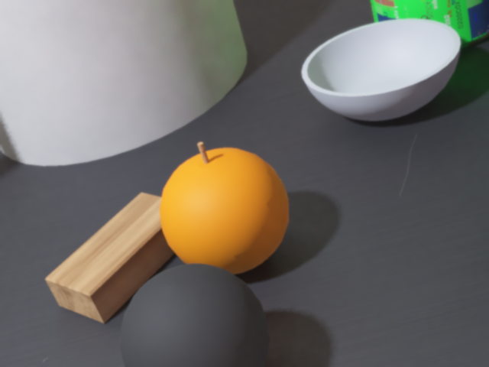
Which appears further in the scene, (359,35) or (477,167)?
(359,35)

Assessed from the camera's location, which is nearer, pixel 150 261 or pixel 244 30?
pixel 150 261

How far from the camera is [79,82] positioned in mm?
475

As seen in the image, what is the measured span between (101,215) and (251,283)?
12.3cm

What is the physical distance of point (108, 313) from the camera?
0.371 m

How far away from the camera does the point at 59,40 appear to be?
1.509 ft

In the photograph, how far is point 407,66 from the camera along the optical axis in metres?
0.479

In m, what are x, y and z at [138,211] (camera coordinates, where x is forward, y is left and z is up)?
(0.406, 0.054, -0.014)

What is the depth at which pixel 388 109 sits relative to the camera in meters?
0.423

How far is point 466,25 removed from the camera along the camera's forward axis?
18.90 inches

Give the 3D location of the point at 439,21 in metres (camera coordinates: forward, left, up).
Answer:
(0.478, -0.118, 0.097)

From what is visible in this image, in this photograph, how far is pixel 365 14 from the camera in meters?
0.576

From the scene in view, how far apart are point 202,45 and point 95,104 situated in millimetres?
78

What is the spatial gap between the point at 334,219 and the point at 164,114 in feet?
0.527

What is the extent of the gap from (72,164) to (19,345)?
16.2cm

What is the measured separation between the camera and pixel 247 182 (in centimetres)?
34.5

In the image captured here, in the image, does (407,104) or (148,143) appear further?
(148,143)

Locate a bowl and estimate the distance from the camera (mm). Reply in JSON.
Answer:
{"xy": [383, 68], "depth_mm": 485}
